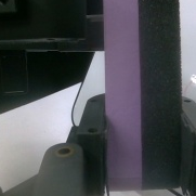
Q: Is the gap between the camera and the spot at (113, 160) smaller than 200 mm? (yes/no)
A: Yes
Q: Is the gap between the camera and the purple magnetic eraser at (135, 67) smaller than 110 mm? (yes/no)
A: Yes
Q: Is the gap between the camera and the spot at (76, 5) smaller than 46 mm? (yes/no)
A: No
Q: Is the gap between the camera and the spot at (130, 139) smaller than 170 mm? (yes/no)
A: Yes
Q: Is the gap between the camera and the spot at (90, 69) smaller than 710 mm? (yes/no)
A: Yes
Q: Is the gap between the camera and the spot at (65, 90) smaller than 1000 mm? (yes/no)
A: Yes
